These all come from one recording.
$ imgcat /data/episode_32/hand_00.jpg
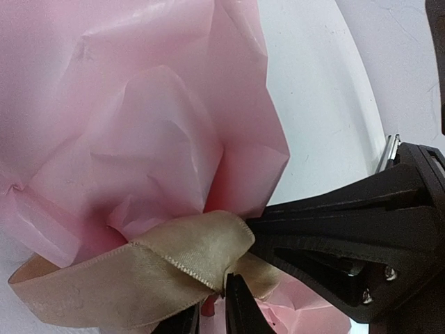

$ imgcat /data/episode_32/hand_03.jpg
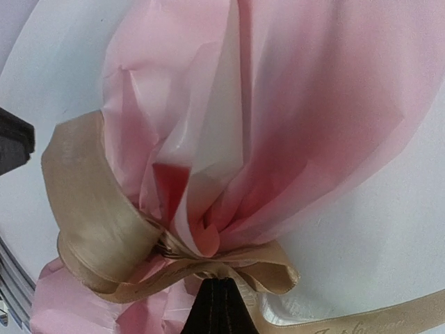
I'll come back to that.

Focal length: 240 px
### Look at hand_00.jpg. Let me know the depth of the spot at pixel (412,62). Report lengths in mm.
374mm

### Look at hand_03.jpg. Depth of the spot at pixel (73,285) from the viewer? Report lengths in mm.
97mm

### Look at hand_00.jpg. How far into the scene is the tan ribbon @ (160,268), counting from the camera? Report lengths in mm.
65mm

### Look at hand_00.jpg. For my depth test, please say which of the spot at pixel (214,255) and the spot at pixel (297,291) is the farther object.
the spot at pixel (297,291)

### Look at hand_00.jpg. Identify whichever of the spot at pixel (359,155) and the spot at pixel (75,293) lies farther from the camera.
the spot at pixel (359,155)

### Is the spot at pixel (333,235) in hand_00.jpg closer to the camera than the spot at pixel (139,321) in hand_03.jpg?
yes

